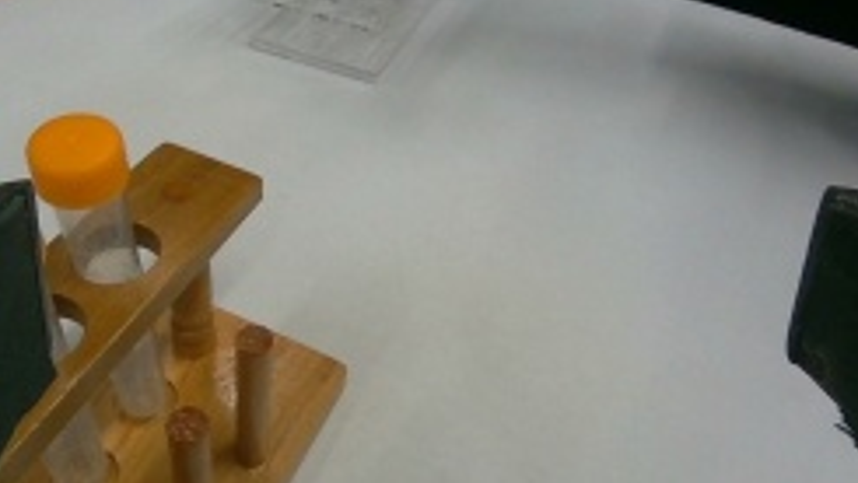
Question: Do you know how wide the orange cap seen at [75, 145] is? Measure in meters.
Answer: 0.019 metres.

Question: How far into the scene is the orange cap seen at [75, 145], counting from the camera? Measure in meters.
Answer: 0.166 metres.

